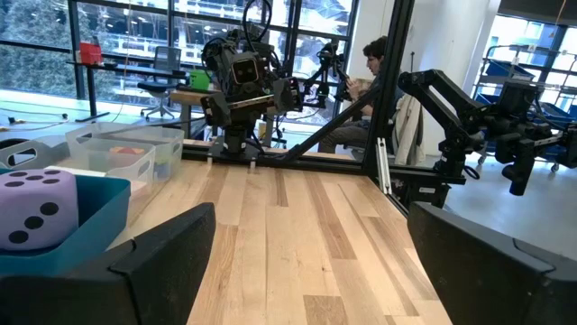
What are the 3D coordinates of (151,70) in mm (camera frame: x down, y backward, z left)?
(-1235, -3798, 1825)

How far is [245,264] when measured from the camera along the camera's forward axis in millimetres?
379

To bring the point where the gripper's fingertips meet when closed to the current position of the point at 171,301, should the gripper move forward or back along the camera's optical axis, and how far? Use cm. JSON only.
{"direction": "back", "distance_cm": 3.5}

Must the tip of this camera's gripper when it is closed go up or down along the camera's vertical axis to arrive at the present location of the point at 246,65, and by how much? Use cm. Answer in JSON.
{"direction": "up", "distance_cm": 20.5}

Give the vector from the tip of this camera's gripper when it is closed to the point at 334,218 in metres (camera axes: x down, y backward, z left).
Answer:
(0.077, -0.423, -0.069)

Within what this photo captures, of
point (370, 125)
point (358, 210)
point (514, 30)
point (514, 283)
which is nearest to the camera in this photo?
point (514, 283)

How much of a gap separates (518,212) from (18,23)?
6.210m

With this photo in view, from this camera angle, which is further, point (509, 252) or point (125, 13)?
point (125, 13)

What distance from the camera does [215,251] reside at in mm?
398

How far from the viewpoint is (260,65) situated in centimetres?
56.1

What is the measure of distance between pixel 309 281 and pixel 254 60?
39.3 cm

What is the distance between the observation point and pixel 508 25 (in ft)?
13.039

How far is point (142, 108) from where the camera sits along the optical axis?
4.137 m

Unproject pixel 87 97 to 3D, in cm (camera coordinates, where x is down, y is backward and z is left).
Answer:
(-95.3, -409.0, 287.8)

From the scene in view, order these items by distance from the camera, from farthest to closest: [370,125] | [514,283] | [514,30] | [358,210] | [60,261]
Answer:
[514,30] > [370,125] > [358,210] > [60,261] > [514,283]

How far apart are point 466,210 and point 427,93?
2.293 m

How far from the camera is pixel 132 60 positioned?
12.723ft

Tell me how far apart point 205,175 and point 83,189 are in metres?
0.258

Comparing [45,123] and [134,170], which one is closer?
[134,170]

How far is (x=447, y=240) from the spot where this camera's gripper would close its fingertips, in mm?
44

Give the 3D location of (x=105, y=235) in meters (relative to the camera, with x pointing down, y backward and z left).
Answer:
(0.087, -0.361, 0.231)

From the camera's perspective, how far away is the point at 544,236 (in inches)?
91.89

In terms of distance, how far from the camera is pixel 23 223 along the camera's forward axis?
0.333 metres

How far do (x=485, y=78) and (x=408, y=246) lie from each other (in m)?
4.703

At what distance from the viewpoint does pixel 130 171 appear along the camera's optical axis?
0.464 m

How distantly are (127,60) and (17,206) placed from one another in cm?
423.3

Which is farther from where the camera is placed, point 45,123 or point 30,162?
point 45,123
